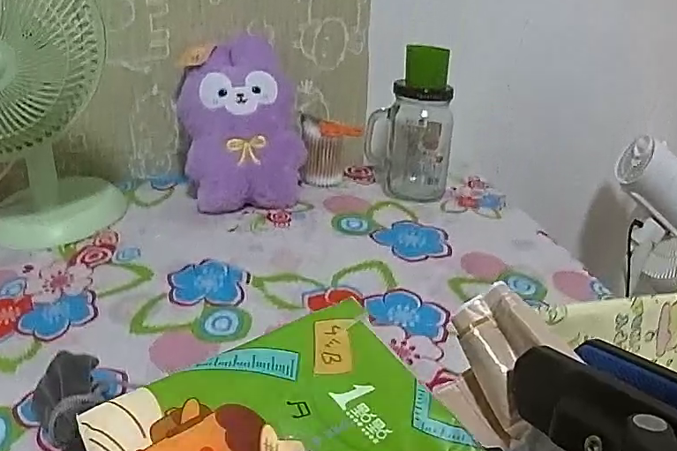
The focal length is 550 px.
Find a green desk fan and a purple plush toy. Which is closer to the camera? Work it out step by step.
Green desk fan: pixel (0, 38), depth: about 38.9 cm
Purple plush toy: pixel (235, 106), depth: about 58.8 cm
Comparison: 38.9 < 58.8
Answer: green desk fan
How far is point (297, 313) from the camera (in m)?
0.448
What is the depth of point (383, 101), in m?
0.716
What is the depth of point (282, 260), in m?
0.520
